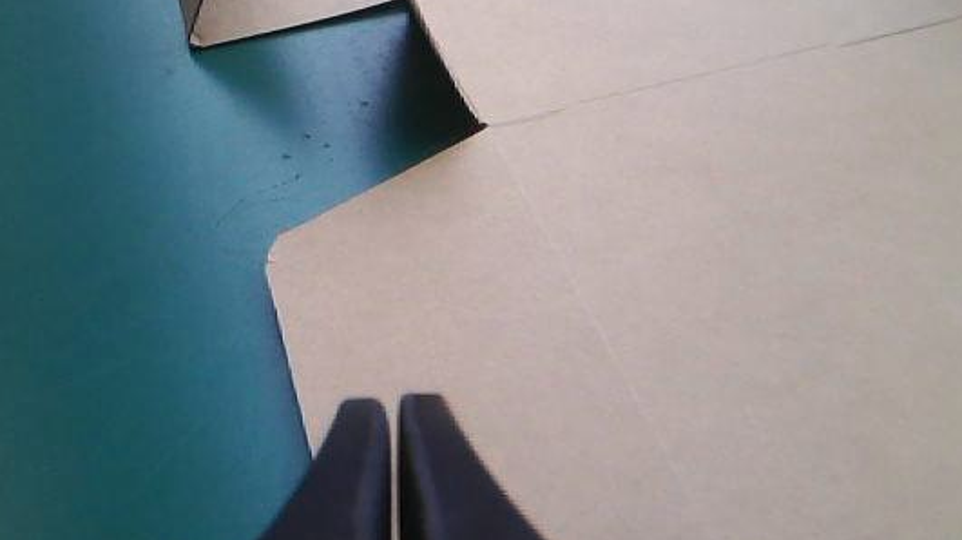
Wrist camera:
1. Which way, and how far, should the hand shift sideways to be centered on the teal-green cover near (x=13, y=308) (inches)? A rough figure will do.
5 to the left
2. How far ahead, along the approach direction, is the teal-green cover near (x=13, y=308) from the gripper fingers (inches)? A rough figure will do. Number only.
7
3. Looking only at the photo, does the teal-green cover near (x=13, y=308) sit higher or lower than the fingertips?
higher
